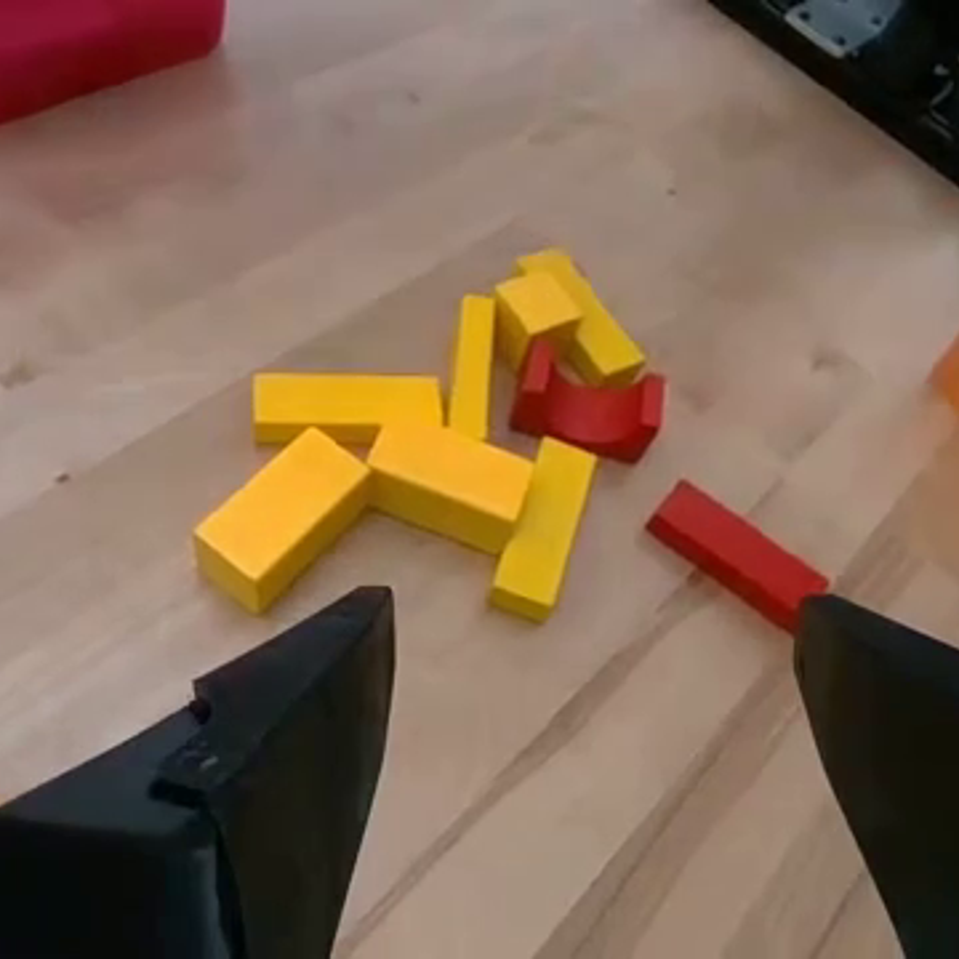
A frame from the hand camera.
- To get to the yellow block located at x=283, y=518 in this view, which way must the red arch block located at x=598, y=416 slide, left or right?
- left
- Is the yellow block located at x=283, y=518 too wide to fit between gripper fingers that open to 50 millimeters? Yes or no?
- no
